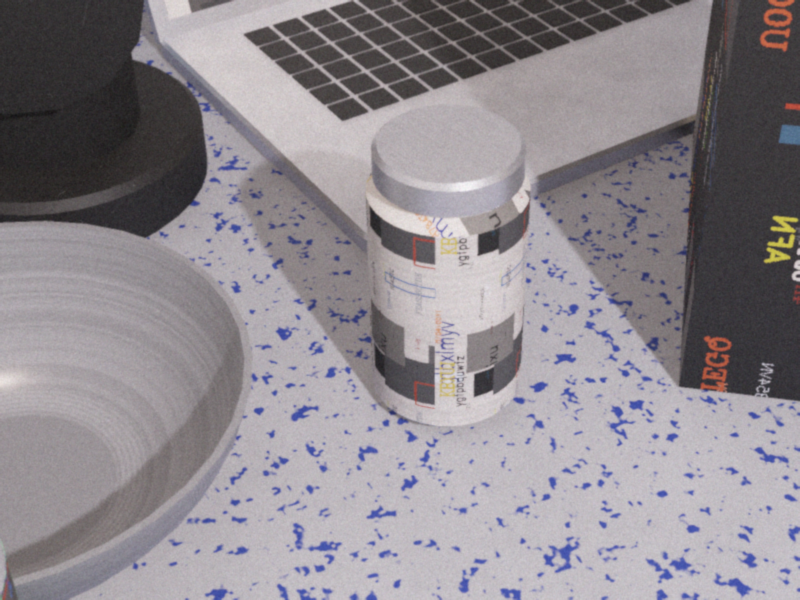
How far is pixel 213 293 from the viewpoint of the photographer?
0.53m

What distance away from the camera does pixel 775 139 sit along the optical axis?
49.0 centimetres

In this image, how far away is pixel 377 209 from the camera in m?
0.50

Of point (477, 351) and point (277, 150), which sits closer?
point (477, 351)

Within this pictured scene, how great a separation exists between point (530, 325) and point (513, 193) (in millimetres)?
122

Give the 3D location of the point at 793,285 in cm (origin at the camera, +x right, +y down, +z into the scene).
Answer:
(15.1, -0.6, 52.8)

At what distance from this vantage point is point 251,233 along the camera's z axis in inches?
25.97

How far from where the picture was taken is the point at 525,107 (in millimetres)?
722

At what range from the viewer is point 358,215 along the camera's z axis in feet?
2.13

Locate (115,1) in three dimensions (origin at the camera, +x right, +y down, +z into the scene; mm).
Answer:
(-119, -125, 576)

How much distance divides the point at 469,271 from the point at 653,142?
0.24 m

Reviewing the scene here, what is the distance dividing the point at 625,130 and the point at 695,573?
0.28 m

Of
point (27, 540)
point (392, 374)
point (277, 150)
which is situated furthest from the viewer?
point (277, 150)

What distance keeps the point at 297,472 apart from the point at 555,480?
100 mm

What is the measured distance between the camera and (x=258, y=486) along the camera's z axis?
0.53 m

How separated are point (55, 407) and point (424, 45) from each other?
12.65 inches

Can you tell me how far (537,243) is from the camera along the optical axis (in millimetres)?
650

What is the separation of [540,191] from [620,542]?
222 millimetres

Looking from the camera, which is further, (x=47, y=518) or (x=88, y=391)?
(x=88, y=391)

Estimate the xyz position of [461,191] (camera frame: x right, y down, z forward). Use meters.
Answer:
(0.021, -0.038, 0.479)

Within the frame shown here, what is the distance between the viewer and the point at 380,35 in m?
0.78

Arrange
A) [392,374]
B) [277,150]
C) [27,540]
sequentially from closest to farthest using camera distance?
[27,540]
[392,374]
[277,150]

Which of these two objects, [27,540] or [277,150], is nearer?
[27,540]
